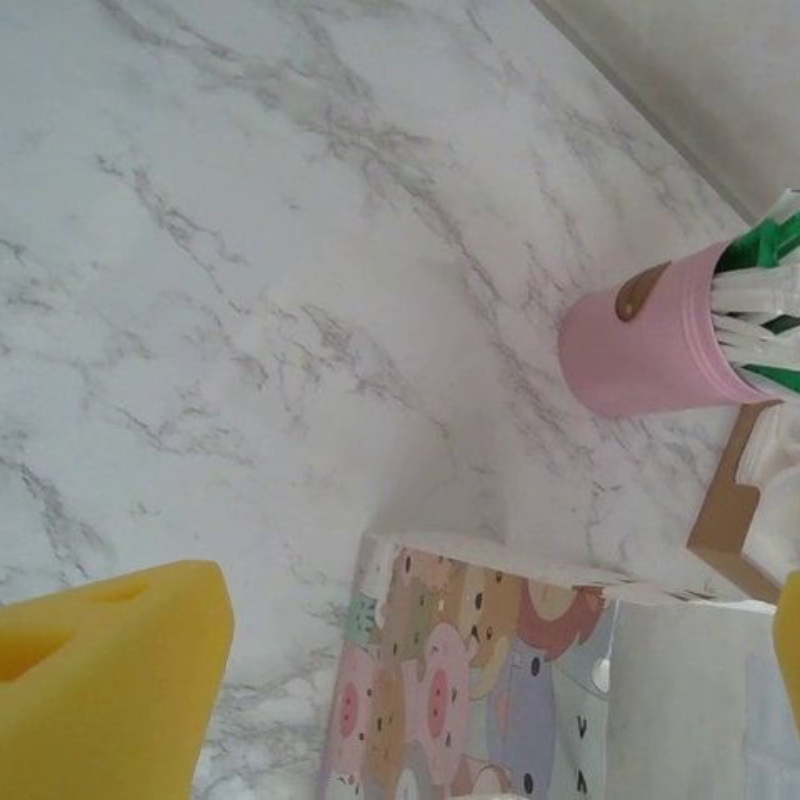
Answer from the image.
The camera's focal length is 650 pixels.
In the image from the wrist camera, what shift lines the gripper up on the paper bag at (497, 674)?
1. left by 0.003 m and up by 0.133 m
2. left by 0.003 m and down by 0.133 m
=> 2
Tell me whether the jaws would still fall short of the paper bag at (497, 674) once pushed 0.11 m along their axis.
1. Yes
2. No
=> 2
